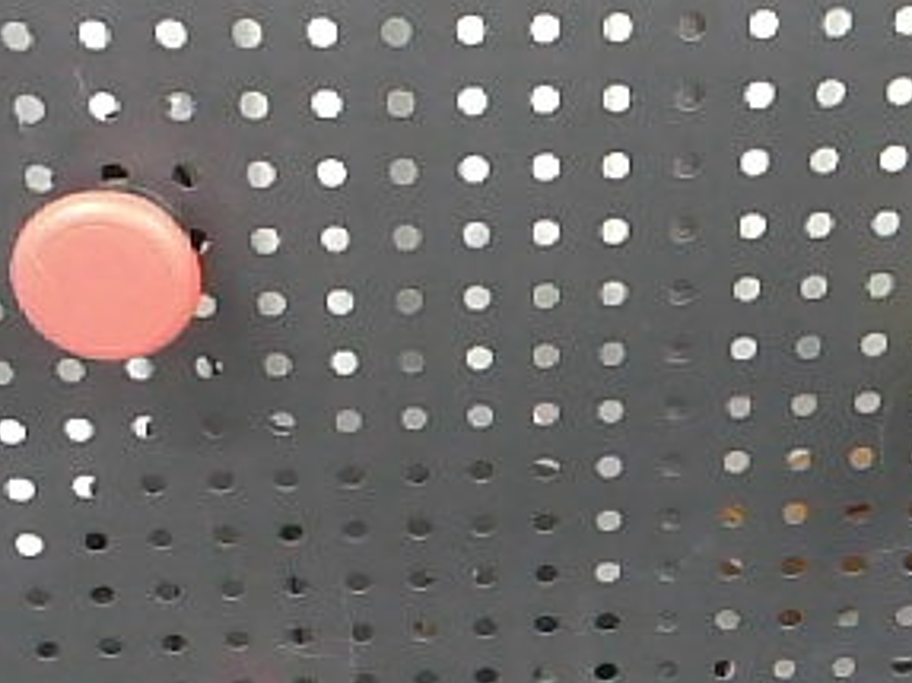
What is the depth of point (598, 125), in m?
0.346
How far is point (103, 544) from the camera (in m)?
0.383
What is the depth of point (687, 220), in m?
0.359
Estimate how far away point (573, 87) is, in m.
0.342
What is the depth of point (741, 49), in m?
0.340
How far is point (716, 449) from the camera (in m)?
0.384
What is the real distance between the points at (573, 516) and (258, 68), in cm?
13.4
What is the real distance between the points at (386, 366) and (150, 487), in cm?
6.6
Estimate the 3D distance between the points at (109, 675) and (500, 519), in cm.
11.0
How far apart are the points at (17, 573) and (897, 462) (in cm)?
22.0
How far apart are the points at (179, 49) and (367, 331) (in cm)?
7.6
